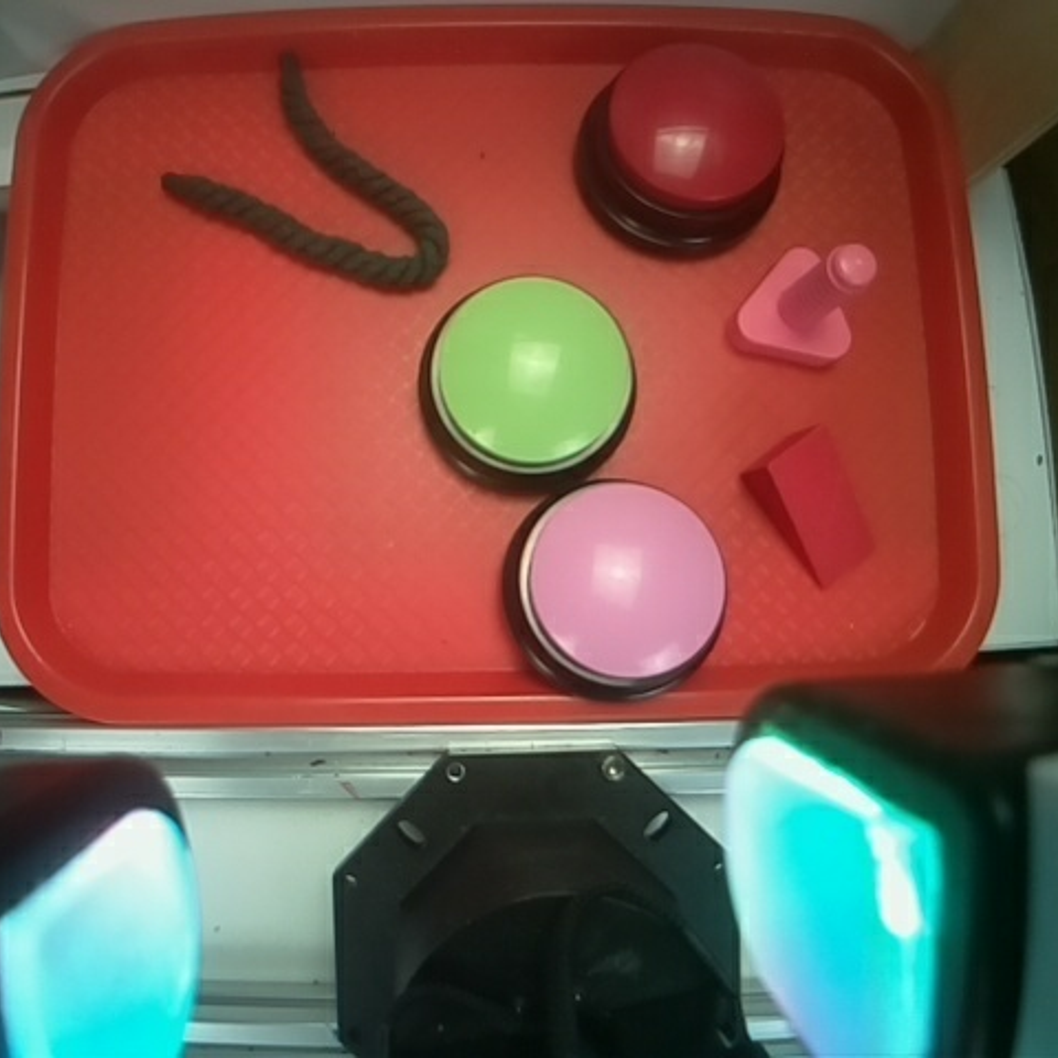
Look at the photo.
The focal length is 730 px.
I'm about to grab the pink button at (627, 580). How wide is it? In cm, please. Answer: 7.7 centimetres
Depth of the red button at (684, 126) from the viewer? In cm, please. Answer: 27.9 centimetres
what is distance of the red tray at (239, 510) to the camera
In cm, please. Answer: 29.8 centimetres
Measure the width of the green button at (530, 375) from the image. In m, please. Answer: 0.077 metres
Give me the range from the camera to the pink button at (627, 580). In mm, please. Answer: 264 millimetres
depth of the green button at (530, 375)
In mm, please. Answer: 269 millimetres
